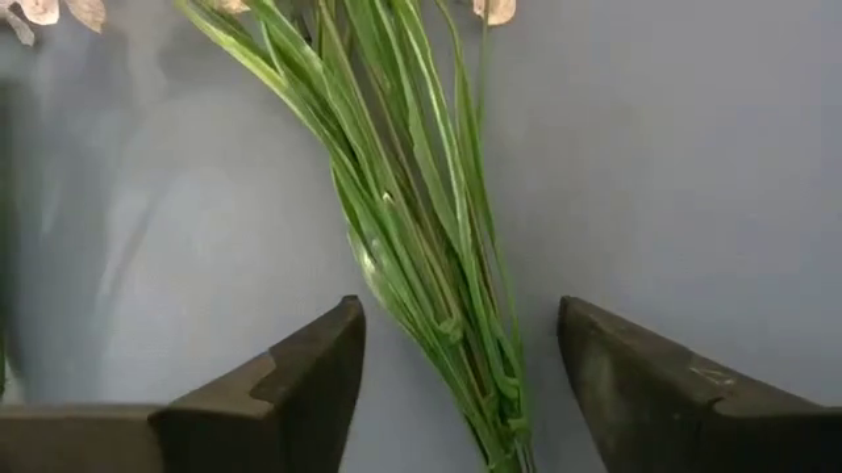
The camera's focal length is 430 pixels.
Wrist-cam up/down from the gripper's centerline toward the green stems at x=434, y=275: up
